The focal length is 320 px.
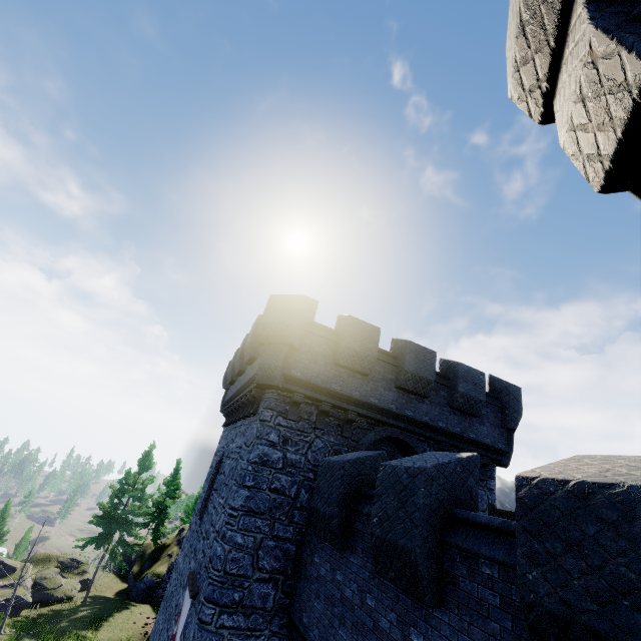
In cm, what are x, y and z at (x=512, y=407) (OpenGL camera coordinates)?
(796, -359, -1330)

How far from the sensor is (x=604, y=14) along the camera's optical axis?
207cm

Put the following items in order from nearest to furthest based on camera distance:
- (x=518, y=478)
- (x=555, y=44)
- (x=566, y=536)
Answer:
(x=555, y=44), (x=566, y=536), (x=518, y=478)

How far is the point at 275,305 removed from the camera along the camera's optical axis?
11094 mm

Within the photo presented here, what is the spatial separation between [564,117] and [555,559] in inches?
161

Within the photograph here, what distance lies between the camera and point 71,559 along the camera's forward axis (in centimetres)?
3172

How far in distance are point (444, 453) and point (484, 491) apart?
26.3 feet

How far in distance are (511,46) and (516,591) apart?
6.24 m

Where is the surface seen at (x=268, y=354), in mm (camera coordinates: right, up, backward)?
(-1699, -1105, -10555)

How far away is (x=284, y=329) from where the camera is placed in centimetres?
1052

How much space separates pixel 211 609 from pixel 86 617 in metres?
25.7

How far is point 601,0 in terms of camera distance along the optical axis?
2.16 m

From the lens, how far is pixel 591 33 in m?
2.11

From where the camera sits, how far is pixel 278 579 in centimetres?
875

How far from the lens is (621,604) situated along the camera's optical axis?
2633 millimetres

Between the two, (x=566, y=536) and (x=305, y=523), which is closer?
(x=566, y=536)

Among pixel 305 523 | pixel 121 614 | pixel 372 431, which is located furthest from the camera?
pixel 121 614

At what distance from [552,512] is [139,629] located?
32383 mm

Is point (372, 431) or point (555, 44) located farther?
point (372, 431)

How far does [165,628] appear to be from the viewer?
37.4ft

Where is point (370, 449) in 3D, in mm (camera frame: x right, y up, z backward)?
(1884, -4891, -12180)

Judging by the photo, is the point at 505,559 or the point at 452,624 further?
the point at 452,624

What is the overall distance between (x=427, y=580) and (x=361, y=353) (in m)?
6.98
